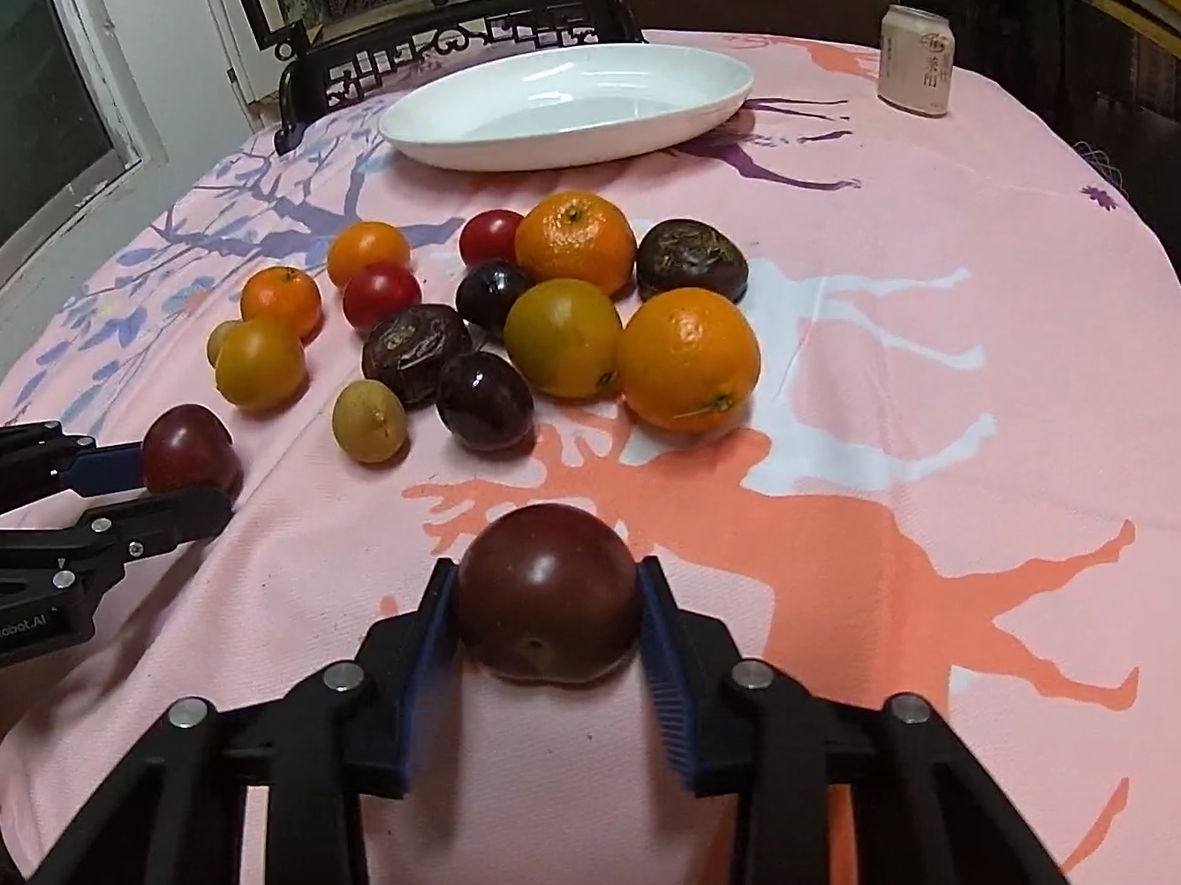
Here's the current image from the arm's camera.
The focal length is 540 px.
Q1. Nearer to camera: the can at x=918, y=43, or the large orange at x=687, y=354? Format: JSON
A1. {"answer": "large orange"}

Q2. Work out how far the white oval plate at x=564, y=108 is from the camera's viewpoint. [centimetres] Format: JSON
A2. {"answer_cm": 35.0}

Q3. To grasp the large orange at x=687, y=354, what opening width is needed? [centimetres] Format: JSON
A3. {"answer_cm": 3.9}

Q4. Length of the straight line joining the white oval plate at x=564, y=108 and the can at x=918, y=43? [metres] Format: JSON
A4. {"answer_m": 0.293}

